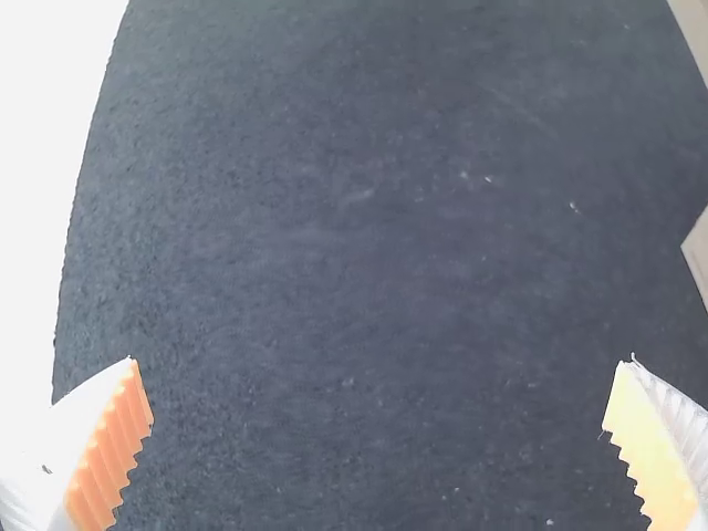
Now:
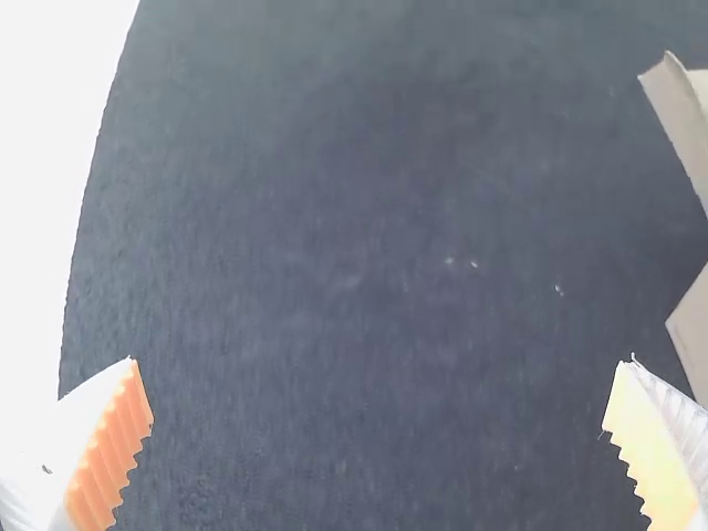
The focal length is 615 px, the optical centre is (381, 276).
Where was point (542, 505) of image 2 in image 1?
[560, 425]
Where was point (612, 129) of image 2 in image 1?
[626, 60]
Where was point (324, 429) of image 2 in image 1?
[334, 340]
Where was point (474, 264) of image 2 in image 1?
[488, 180]
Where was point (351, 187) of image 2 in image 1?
[365, 103]
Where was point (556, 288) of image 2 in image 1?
[572, 205]
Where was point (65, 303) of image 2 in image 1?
[71, 221]
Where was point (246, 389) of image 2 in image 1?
[253, 300]
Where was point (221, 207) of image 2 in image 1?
[233, 122]
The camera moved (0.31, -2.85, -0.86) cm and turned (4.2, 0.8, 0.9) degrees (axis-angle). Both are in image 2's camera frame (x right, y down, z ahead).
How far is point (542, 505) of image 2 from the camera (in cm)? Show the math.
Match in image 1: (560, 425)
Lens distortion: too large to triangulate
Depth: about 32.6 cm
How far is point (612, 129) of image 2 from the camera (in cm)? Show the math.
Match in image 1: (626, 60)
Lens distortion: too large to triangulate
Depth: about 47.9 cm
